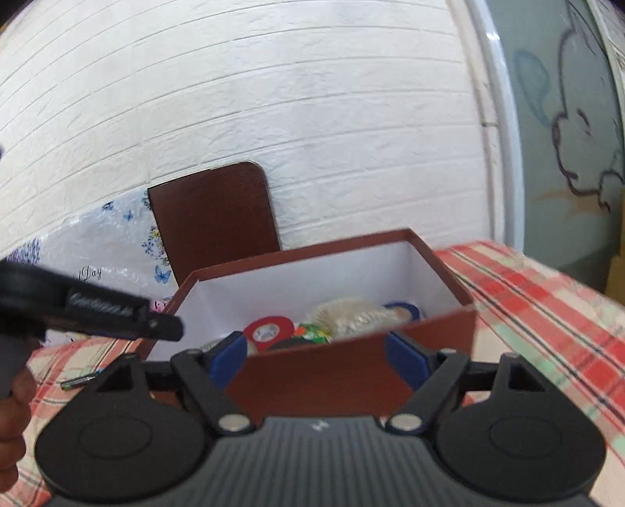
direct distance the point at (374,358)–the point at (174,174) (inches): 17
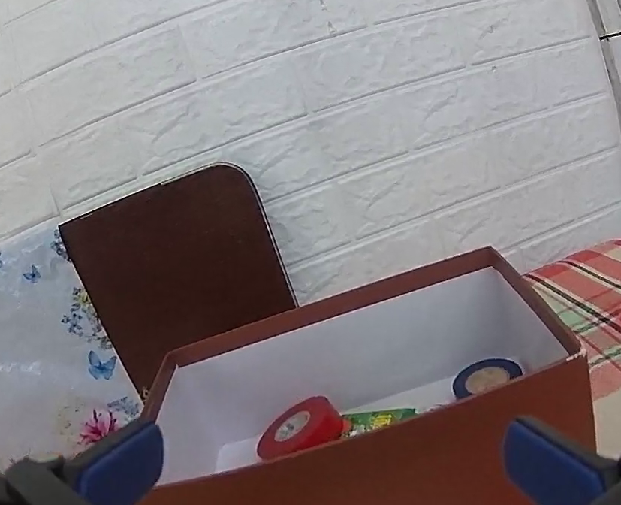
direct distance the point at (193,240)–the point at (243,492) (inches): 13
